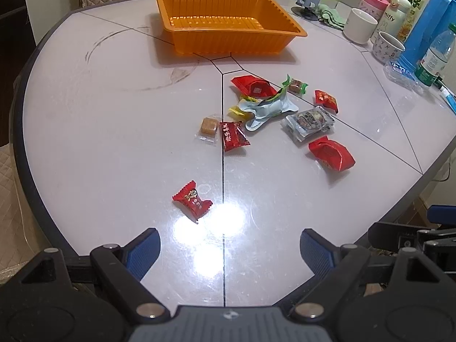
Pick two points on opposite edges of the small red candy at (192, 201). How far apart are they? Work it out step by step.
True size ≈ 4.0 cm
Edge pixels: (181, 189), (205, 214)
Apparent size = √((205 − 181)² + (214 − 189)²) = 35 px
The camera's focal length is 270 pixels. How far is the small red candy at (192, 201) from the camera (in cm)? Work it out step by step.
Depth = focal length × true size / apparent size = 270 × 4.0 / 35 = 30.9 cm
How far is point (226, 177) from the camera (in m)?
0.345
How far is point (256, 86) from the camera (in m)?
0.418
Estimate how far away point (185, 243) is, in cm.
28.7
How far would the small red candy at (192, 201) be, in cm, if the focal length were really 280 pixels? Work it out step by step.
Depth = focal length × true size / apparent size = 280 × 4.0 / 35 = 32.0 cm
